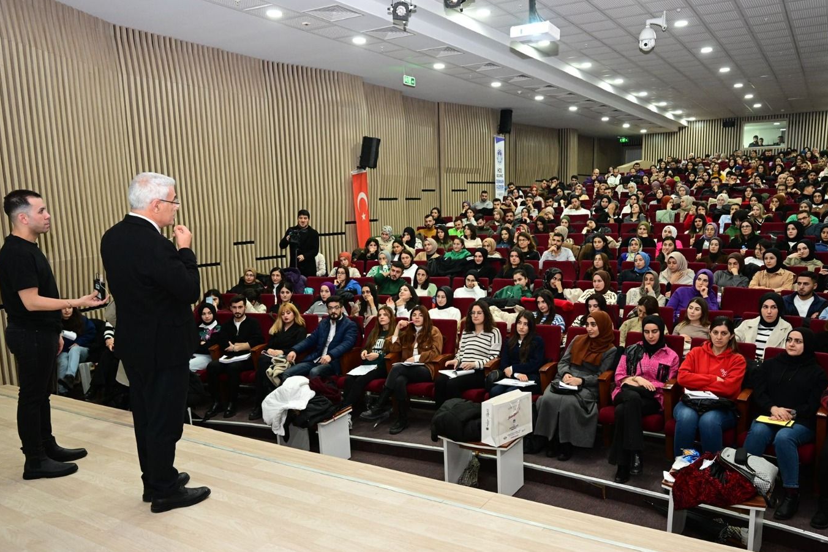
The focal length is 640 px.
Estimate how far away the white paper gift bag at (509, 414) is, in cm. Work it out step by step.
Edge pixels: (506, 392), (505, 444)
True size ≈ 29.3 cm
Size in pixels = √((506 - 505)² + (444 - 392)²) = 52 px
Distance = focal length × true size / size in pixels = 640 × 29.3 / 52 = 360.6 cm
